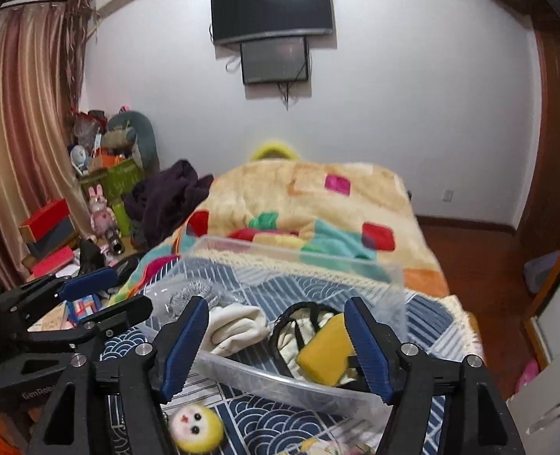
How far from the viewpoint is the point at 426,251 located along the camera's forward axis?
49.3cm

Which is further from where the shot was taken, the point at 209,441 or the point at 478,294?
the point at 478,294

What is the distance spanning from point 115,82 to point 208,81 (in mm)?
871

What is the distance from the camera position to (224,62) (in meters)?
1.243

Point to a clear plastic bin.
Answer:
(282,385)

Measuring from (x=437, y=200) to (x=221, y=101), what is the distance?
163.3 centimetres

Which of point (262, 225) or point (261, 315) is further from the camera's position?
point (262, 225)

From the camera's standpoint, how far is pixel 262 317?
22.8 centimetres

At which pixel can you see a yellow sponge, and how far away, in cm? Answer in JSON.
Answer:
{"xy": [325, 350], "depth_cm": 18.4}

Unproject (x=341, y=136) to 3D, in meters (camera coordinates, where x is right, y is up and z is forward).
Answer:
(0.381, 0.570, 1.400)

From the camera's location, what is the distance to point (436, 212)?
152.4cm

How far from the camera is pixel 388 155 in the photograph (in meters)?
1.404

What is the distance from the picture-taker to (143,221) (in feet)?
2.507

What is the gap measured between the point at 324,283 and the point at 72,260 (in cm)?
94.2

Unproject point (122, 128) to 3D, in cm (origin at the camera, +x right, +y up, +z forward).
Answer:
(-114.9, 75.5, 139.5)

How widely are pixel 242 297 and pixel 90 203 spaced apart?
1.023 m

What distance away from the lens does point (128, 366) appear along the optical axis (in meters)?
0.059

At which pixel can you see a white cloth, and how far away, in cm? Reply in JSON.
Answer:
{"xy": [235, 327], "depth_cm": 20.9}

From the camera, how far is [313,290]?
1.044 ft
